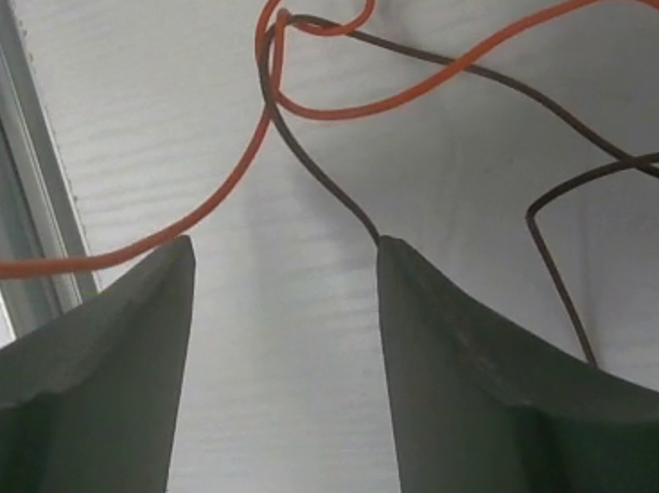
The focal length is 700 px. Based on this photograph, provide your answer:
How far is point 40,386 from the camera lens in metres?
0.078

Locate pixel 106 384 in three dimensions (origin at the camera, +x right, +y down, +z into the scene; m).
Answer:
(-0.027, 0.017, 0.086)

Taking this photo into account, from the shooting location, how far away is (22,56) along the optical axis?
194 mm

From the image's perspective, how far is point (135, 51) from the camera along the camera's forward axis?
0.182 metres

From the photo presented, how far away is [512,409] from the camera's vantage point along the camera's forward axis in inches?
2.77

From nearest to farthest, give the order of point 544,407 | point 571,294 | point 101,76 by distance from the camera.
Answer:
point 544,407, point 571,294, point 101,76

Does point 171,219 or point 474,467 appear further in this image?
point 171,219

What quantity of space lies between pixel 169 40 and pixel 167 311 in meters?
0.084

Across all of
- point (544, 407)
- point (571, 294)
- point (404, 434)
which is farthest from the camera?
point (571, 294)

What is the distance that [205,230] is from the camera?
190mm

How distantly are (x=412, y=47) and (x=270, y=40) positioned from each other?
1.37 inches

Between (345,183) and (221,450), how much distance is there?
0.091m

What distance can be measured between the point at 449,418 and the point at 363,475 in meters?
0.113

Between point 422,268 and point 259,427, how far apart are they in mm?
93

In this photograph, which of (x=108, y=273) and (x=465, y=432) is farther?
(x=108, y=273)

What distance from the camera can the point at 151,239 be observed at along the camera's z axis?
0.190 m

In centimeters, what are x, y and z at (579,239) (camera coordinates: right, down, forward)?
(5.5, -0.2, 15.8)

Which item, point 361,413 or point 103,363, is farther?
point 361,413

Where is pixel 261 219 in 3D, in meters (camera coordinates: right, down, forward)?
(-0.018, -0.007, 0.183)

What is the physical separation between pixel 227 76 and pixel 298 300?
0.061 metres

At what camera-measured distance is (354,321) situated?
18.2 centimetres

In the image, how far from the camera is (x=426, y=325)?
0.104 metres

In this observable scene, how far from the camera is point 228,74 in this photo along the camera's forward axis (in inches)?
6.88
